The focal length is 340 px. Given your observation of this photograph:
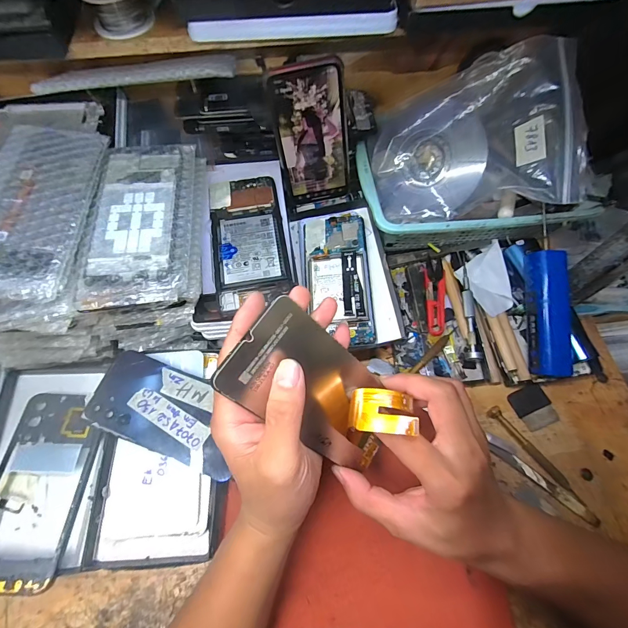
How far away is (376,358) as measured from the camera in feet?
1.275

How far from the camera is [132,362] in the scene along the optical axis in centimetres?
35.1

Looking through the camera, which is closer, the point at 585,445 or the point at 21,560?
the point at 21,560

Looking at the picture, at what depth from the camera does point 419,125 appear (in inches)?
14.43

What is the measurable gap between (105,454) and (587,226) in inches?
28.03

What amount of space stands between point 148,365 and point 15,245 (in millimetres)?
151

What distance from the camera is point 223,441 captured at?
0.705 ft

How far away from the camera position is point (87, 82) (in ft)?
0.985

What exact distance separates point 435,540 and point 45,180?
0.435 meters

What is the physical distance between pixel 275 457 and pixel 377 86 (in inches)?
17.03

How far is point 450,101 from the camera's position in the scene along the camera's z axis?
0.345m

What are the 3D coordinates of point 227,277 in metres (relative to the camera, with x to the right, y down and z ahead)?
(-0.084, -0.035, 0.329)

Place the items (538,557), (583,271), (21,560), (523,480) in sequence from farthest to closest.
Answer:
(583,271) → (523,480) → (21,560) → (538,557)

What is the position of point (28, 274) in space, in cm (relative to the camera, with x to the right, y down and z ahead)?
(-23.2, -3.2, 27.5)

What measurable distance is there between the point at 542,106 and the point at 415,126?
0.115 m

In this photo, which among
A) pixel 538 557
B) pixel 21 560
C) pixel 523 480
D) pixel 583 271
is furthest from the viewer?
pixel 583 271

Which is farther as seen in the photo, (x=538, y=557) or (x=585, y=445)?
(x=585, y=445)

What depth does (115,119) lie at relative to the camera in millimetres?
359

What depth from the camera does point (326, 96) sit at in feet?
1.076

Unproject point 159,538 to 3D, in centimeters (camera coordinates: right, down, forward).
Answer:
(-13.7, 19.9, 30.0)

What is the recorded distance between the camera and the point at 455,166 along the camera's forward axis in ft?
1.206

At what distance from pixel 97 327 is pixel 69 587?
0.755ft

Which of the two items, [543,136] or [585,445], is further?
[585,445]
